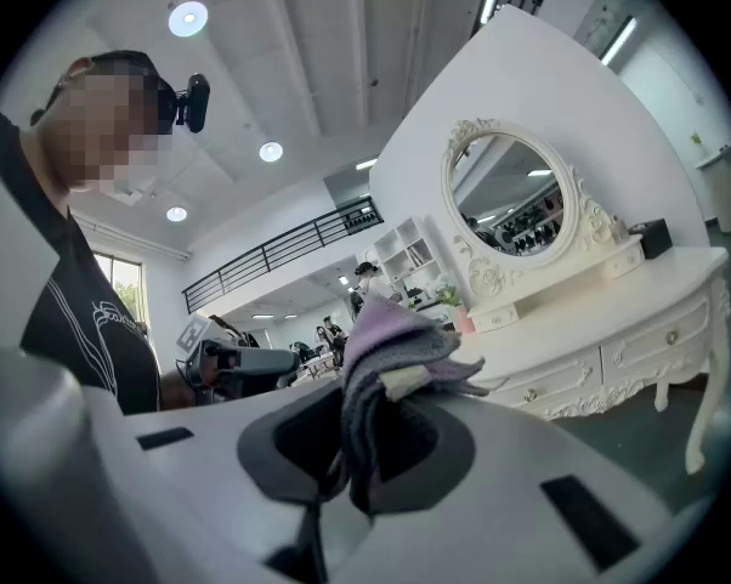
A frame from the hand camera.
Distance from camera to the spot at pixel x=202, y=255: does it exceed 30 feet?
no
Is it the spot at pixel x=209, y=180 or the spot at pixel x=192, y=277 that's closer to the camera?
When the spot at pixel x=209, y=180 and the spot at pixel x=192, y=277 are compared by distance to the camera, the closer is the spot at pixel x=209, y=180.
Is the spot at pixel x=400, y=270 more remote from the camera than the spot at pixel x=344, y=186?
no
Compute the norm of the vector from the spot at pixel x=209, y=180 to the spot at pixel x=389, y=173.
The straight-line distance between the spot at pixel x=209, y=180 and the spot at pixel x=389, y=173 is 14.7 feet.
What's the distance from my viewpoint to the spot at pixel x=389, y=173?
The spot at pixel x=389, y=173 lies at roughly 9.0 feet from the camera.
